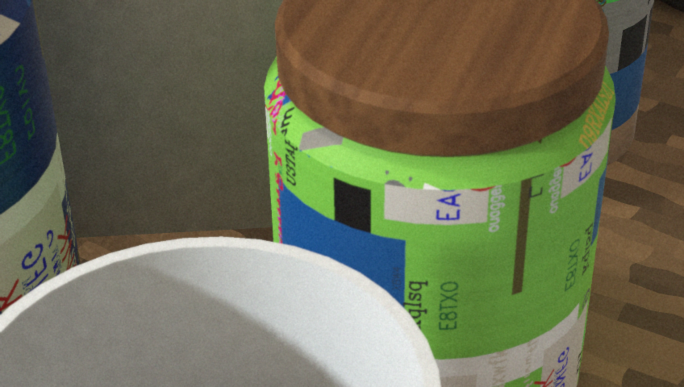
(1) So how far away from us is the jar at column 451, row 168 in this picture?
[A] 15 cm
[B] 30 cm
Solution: [B] 30 cm
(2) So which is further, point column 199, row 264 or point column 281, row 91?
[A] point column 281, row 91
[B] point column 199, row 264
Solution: [A] point column 281, row 91
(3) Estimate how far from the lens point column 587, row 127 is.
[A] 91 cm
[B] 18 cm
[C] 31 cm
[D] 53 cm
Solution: [C] 31 cm
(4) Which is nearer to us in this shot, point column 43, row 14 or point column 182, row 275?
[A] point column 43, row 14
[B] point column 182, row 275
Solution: [B] point column 182, row 275
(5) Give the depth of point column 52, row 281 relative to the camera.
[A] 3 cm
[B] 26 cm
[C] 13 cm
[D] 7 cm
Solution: [B] 26 cm
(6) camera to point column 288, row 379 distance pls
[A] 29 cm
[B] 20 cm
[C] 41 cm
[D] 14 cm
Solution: [A] 29 cm
